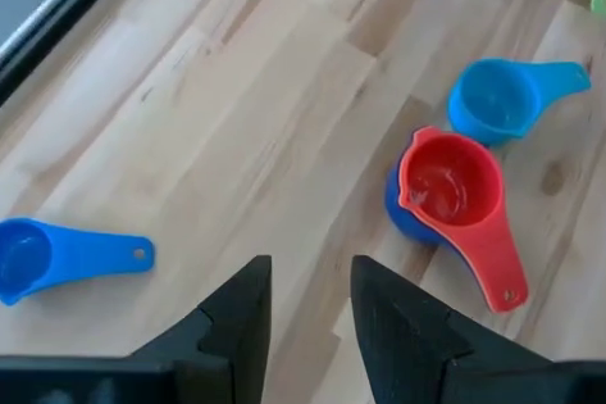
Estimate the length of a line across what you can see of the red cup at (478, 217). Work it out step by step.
True size ≈ 12.0 cm
Endpoints: (411, 142), (522, 266)
Apparent size = √((522 - 411)² + (266 - 142)²) = 166 px
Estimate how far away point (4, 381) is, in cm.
3.5
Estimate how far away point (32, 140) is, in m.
0.374
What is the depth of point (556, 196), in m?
0.372
